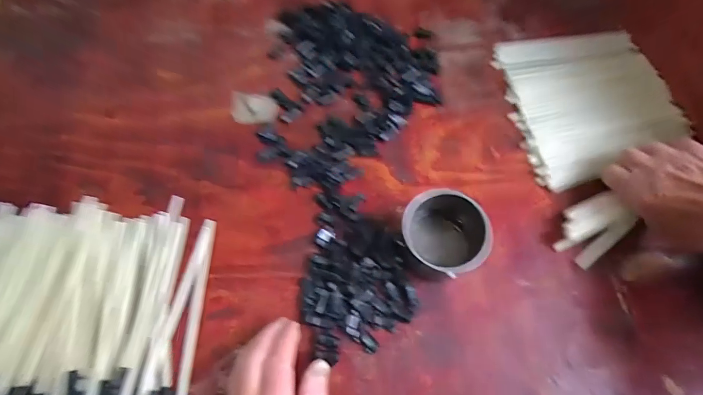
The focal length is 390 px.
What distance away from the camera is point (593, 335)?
14.69 inches

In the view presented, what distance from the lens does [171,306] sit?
38.5 cm

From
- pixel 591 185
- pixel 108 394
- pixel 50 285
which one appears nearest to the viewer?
pixel 108 394

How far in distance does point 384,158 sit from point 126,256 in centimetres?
29.9

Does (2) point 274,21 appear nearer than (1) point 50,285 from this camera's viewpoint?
No

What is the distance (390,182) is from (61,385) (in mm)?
361

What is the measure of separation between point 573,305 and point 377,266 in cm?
20.0

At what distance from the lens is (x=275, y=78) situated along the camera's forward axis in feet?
1.72

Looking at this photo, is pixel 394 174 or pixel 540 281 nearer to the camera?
pixel 540 281

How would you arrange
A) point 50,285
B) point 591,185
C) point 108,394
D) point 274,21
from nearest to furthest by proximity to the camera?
point 108,394 → point 50,285 → point 591,185 → point 274,21

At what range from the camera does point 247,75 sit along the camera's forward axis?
0.52 metres

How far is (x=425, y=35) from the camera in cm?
54.6

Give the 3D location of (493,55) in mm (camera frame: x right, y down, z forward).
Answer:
(193, -193, 524)

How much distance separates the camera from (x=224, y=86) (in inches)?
20.16

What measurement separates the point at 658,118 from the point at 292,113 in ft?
1.47

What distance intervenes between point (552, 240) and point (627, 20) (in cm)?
31.9

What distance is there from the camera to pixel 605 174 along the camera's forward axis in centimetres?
41.0

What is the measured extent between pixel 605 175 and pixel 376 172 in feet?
0.81

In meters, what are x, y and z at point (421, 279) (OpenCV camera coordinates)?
(0.072, 0.085, 0.397)

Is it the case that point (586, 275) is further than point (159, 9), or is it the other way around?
point (159, 9)

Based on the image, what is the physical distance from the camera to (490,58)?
52.2 cm

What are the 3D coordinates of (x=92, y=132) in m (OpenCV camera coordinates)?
(-0.308, -0.077, 0.464)

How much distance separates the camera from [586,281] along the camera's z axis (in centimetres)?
39.5
